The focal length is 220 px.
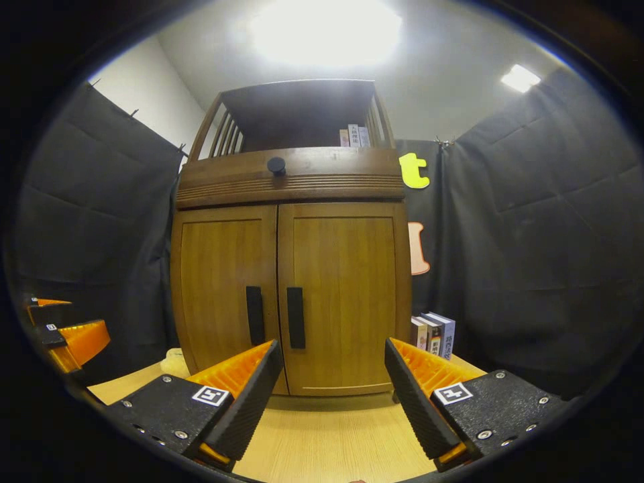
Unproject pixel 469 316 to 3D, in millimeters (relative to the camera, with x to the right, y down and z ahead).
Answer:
(687, 395, 777)

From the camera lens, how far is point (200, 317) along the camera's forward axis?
40.1 cm

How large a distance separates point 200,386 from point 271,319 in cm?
34.9

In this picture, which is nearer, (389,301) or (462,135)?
(389,301)

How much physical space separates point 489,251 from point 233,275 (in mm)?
984

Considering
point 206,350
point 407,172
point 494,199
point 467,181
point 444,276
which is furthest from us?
point 407,172

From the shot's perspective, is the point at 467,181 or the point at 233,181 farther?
the point at 467,181

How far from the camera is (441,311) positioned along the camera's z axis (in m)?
1.030

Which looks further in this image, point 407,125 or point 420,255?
point 407,125

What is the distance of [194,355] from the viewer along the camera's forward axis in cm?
38.7

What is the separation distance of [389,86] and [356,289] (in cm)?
213.4

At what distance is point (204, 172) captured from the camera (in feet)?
1.470

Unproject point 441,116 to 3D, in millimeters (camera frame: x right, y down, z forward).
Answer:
(953, -1179, 1285)

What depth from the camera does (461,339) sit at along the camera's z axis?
79.4 centimetres

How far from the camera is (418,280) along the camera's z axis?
1120 mm

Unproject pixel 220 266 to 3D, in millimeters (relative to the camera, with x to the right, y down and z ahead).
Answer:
(-216, 59, 418)

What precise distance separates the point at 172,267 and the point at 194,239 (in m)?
0.098

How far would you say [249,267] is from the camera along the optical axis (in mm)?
415

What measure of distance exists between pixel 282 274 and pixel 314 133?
2.363 ft

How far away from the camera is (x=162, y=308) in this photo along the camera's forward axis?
0.801 metres

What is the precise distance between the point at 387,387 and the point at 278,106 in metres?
1.065

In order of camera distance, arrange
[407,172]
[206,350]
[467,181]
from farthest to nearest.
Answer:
[407,172] > [467,181] > [206,350]

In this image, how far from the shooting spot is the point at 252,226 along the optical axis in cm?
42.9
